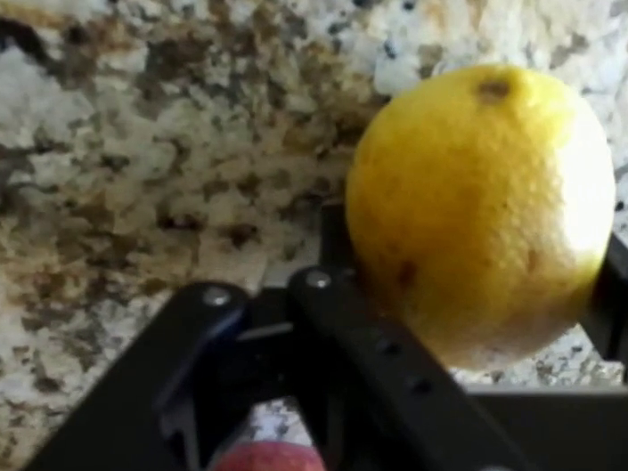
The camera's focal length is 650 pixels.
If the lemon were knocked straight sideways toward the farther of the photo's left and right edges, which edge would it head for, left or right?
left
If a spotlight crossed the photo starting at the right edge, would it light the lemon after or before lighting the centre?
before
